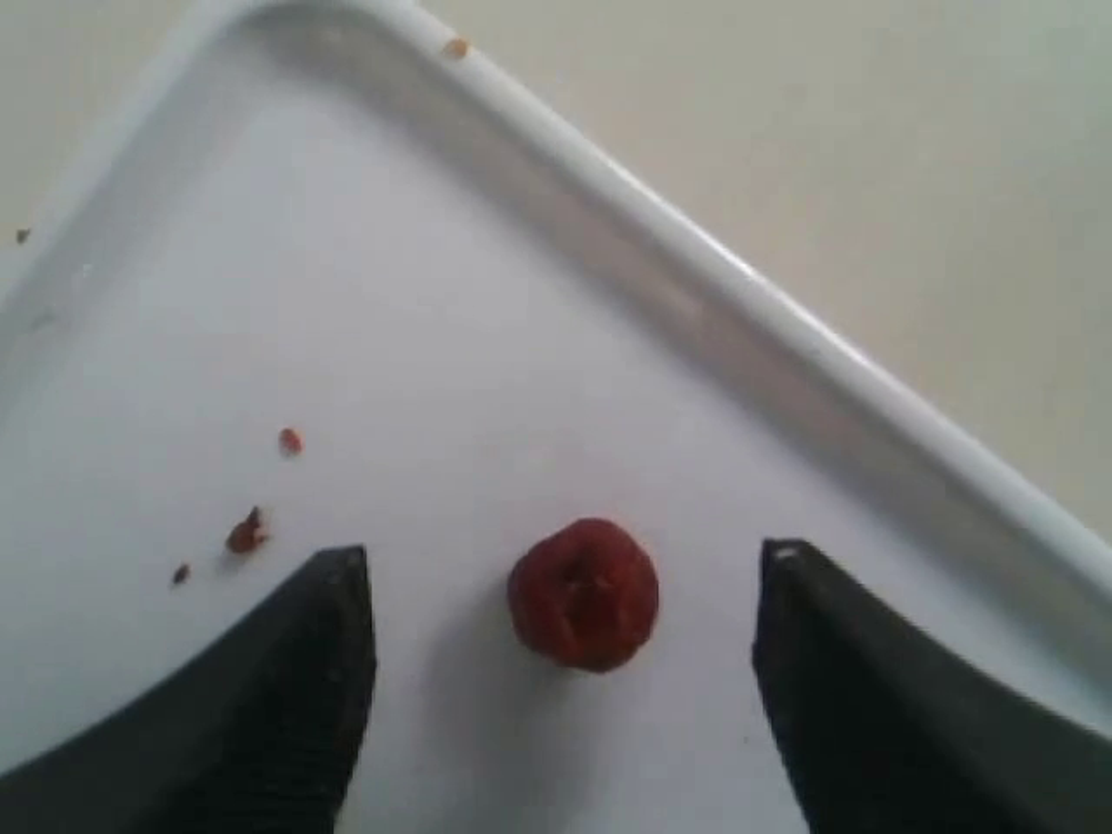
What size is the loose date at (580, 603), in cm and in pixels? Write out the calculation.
Real size: about 2.4 cm
Edges: (533, 651), (638, 546)
Size in pixels = sqrt((638 - 533)^2 + (651 - 546)^2) = 148 px
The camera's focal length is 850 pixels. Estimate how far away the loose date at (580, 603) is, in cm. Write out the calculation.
Depth = focal length * real size / size in pixels = 850 * 2.4 / 148 = 13.8 cm
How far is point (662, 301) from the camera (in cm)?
15.4
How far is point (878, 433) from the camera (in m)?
0.149
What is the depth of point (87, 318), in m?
0.163
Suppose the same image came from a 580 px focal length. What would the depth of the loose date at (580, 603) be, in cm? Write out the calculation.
Depth = focal length * real size / size in pixels = 580 * 2.4 / 148 = 9.4 cm
